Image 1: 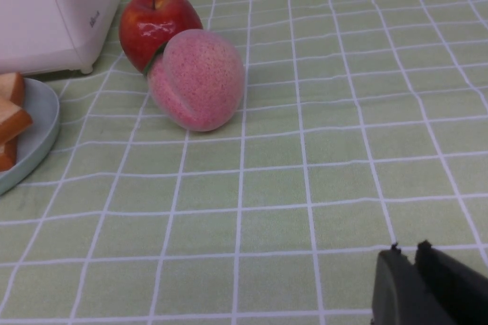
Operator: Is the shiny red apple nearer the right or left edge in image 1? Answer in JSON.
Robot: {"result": "left"}
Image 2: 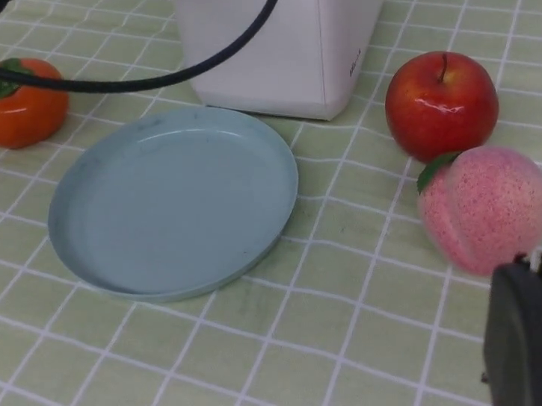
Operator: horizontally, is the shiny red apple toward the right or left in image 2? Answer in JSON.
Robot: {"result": "right"}
